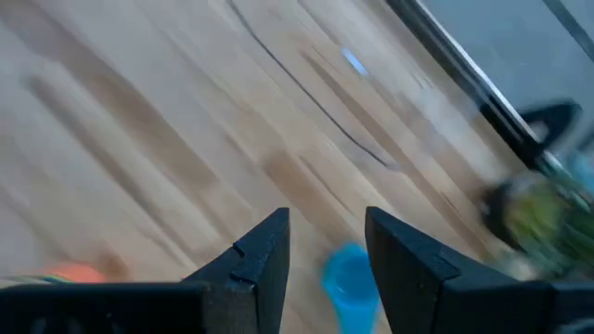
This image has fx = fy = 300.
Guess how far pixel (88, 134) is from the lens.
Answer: Approx. 341 mm.
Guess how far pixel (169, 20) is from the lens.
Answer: Approx. 360 mm.
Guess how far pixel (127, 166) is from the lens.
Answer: Approx. 345 mm.
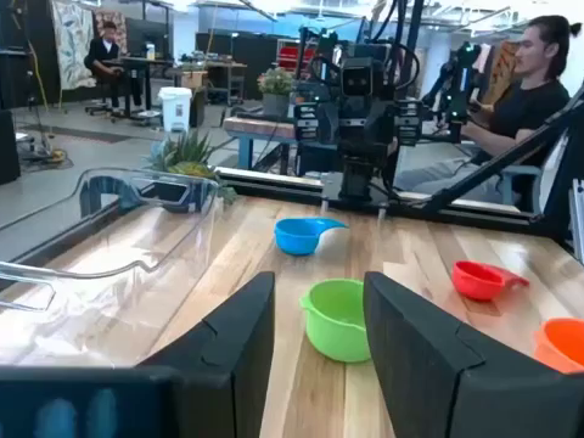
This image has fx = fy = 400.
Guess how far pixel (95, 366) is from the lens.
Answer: Approx. 323 mm.
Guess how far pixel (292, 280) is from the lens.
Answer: Approx. 492 mm.
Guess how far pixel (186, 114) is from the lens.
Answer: Approx. 4949 mm.
